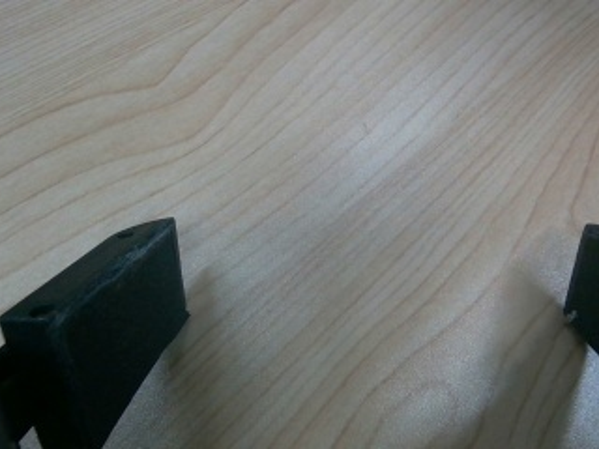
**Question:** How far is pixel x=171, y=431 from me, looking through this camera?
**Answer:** 9.0 centimeters

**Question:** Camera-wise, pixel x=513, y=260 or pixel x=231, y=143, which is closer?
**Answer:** Pixel x=513, y=260

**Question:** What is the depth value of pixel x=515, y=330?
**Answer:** 9.2 centimeters

